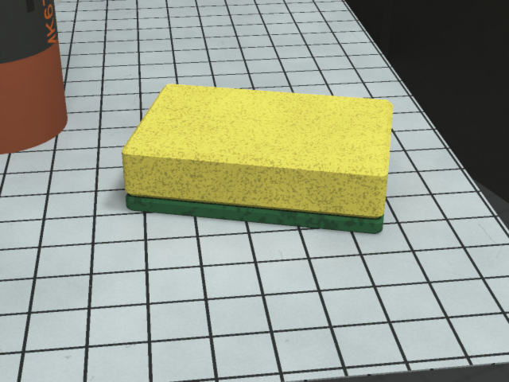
1. Which has more distance from the camera: the point at [315, 21] or the point at [273, 241]?
point at [315, 21]
2. What's the range from the camera to the sponge near [262, 157]? In mm, please.
301
3. How far is it from the sponge near [262, 157] over to the point at [146, 133]? In mm, please.
47
4. Along the viewing direction, how far away is the point at [400, 163]? In mm, please.
353
